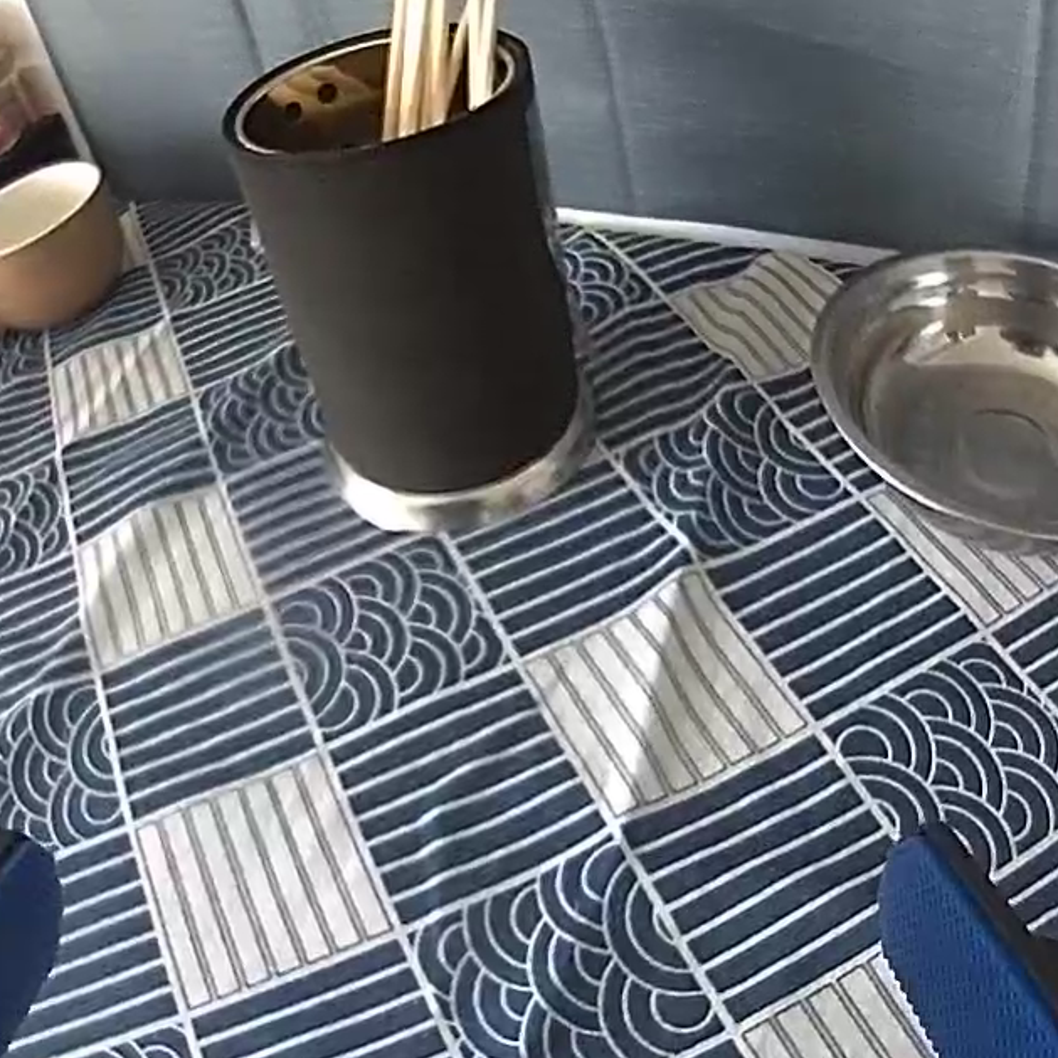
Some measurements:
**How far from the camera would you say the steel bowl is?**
38.4 centimeters

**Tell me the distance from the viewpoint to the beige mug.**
51.7 centimeters

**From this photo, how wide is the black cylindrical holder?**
9.6 centimeters

